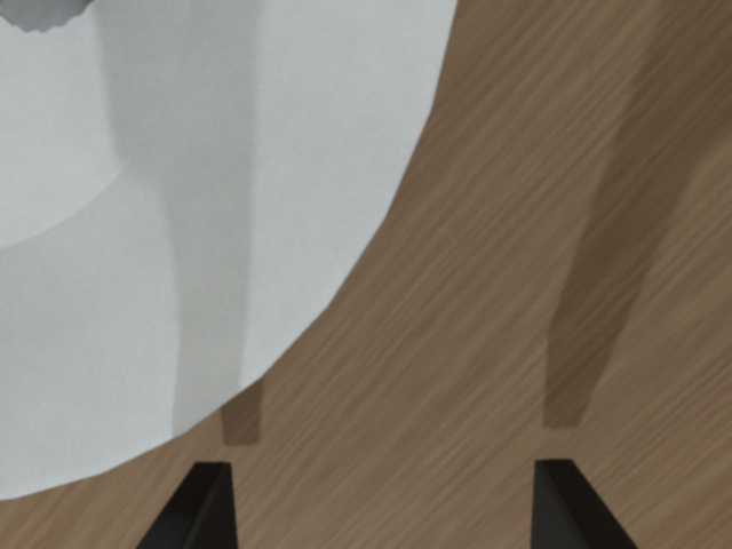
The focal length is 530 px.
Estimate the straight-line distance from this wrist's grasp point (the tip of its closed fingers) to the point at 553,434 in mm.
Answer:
43

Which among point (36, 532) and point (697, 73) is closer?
point (697, 73)

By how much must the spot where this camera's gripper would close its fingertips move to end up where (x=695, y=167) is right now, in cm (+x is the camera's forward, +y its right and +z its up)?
(-0.4, 6.2, 7.0)

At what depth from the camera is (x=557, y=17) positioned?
0.10 m

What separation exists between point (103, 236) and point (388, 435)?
2.89 inches

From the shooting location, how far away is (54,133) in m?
0.10

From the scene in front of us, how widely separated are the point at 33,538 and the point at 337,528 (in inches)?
2.89

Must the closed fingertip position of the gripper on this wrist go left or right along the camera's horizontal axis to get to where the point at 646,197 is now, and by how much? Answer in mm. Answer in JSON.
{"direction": "right", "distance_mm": 53}

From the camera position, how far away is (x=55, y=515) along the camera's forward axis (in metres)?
0.13

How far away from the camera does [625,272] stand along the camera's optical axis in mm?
111

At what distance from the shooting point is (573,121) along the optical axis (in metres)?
0.10

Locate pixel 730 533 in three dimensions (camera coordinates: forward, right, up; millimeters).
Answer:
(128, 88, -63)

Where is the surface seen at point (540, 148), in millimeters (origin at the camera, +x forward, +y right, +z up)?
(104, 34, 25)

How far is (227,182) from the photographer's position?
0.10 meters

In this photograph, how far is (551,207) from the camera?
10.8 cm

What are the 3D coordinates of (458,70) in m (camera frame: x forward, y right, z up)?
(0.101, 0.018, 0.039)

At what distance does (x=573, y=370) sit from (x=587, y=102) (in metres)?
0.06

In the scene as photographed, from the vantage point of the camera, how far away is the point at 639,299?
0.370 ft

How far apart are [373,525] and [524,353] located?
0.181 feet

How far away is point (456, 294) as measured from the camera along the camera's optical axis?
0.11m

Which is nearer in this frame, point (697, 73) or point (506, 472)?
point (697, 73)
